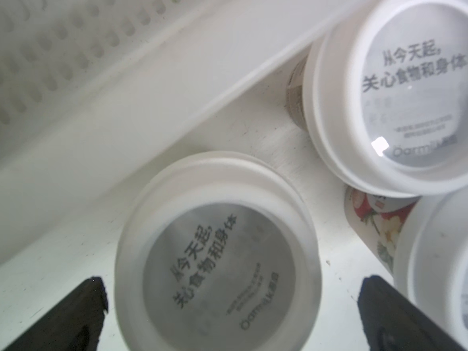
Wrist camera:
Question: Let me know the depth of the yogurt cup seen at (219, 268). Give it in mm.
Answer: Roughly 94 millimetres from the viewpoint.

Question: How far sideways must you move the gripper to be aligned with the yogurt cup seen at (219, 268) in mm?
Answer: About 5 millimetres left.

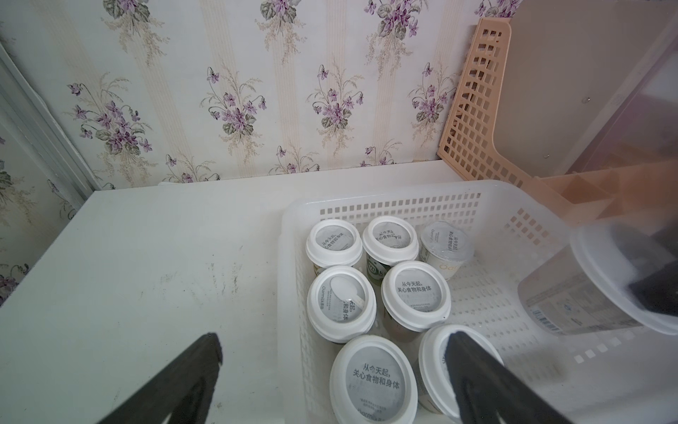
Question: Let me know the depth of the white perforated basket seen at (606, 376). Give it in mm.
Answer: Roughly 248 millimetres from the viewpoint.

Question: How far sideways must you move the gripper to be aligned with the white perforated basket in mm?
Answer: About 284 millimetres right.

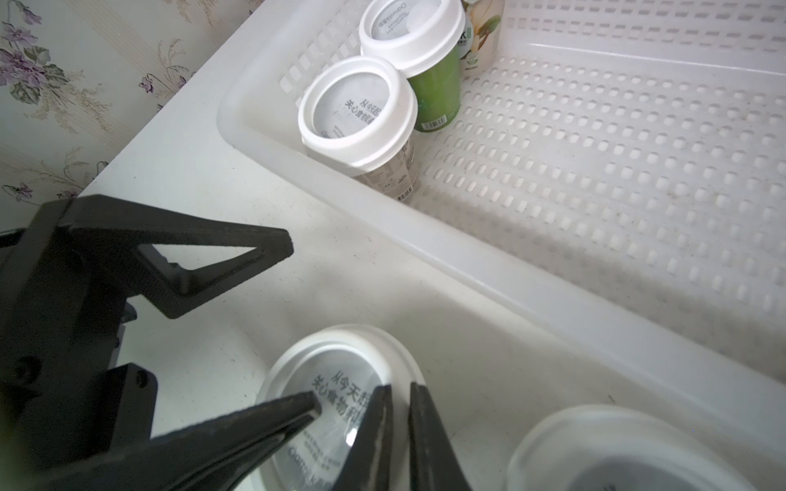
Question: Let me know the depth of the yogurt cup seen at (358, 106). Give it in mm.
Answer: Roughly 169 millimetres from the viewpoint.

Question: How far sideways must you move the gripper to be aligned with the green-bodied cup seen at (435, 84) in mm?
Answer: About 27 millimetres right.

